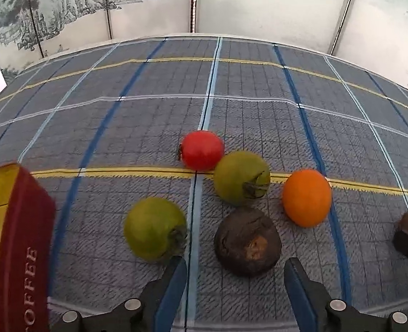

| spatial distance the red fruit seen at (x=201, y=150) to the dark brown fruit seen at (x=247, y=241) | 7 centimeters. |
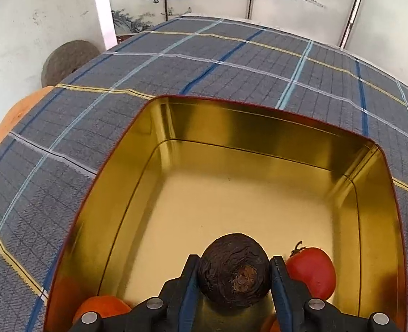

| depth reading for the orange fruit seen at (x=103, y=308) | 9 centimeters. |
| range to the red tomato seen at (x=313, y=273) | 10 centimeters. |
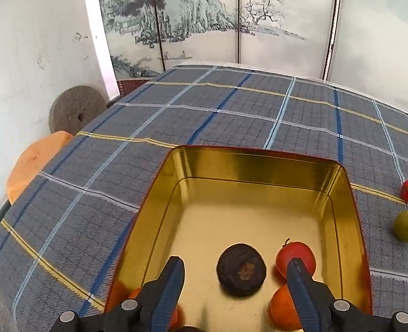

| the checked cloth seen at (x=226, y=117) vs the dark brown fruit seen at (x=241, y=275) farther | The checked cloth. |
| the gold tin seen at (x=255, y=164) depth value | 22 centimeters. |
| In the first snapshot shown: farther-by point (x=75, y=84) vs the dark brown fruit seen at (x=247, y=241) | 18 centimeters. |
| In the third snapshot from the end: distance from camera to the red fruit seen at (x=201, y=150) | 15 centimeters. |
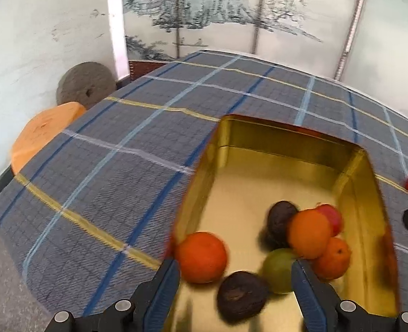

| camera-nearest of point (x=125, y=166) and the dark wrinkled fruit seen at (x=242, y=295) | The dark wrinkled fruit seen at (x=242, y=295). |
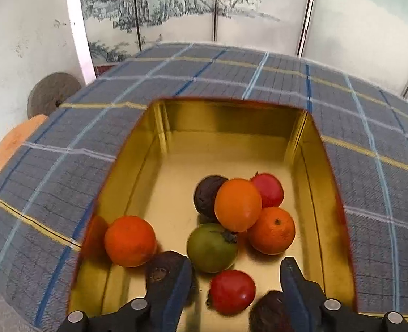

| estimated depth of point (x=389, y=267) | 14 centimeters. |
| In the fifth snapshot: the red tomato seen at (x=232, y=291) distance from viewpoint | 12 centimeters. |
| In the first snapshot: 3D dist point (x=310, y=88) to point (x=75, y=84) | 34 centimeters. |
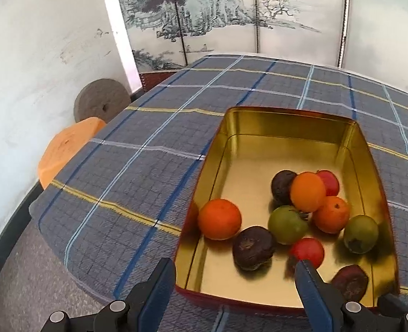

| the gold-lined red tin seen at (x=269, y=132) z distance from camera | 30 centimeters. |
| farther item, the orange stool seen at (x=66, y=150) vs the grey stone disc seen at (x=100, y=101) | The grey stone disc. |
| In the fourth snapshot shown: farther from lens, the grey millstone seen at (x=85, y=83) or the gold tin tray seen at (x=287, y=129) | The grey millstone. |
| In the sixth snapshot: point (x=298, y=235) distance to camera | 17 centimeters. |
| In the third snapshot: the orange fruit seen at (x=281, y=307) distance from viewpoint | 12 centimeters. |
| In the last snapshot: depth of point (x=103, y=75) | 147 centimeters. |
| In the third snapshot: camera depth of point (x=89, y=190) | 27 centimeters. |
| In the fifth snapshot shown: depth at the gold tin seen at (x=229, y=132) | 26 centimeters. |
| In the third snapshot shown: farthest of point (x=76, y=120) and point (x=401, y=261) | Point (x=76, y=120). |
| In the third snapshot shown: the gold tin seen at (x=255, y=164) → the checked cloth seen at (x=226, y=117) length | 16 centimeters. |
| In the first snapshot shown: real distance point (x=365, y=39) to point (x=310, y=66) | 52 centimeters. |
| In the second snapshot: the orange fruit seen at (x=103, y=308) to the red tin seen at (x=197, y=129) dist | 14 centimeters. |
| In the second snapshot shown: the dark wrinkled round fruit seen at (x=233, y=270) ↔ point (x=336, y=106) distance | 23 centimeters. |
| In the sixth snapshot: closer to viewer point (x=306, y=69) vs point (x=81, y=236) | Point (x=81, y=236). |
